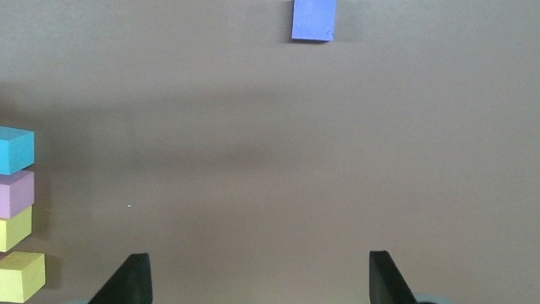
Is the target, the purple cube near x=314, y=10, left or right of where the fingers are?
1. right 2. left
1.
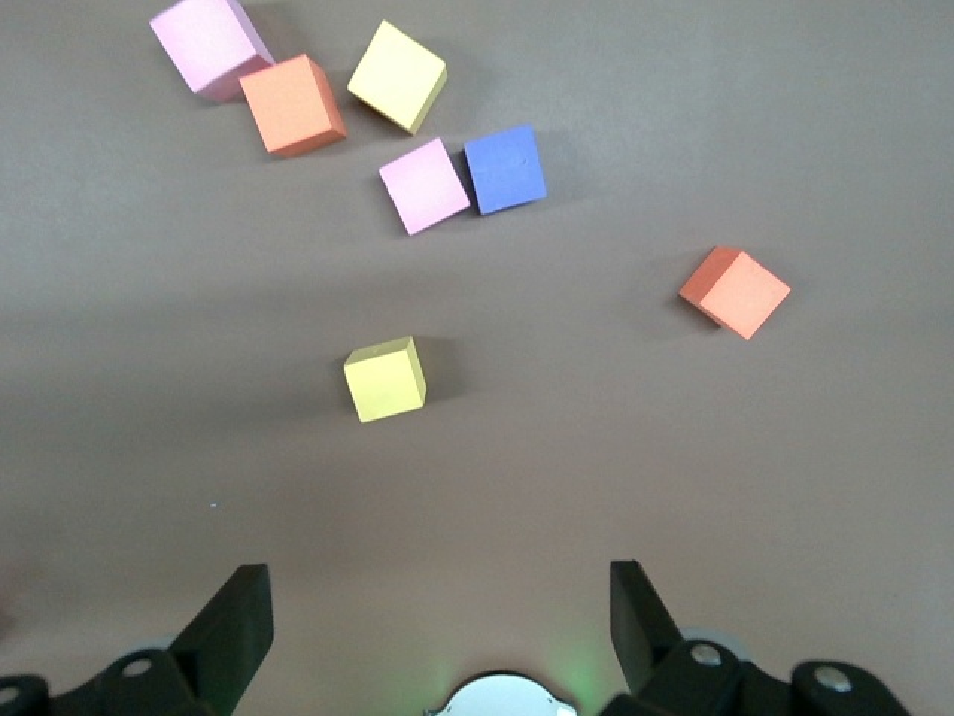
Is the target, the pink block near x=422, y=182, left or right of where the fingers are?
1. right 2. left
2.
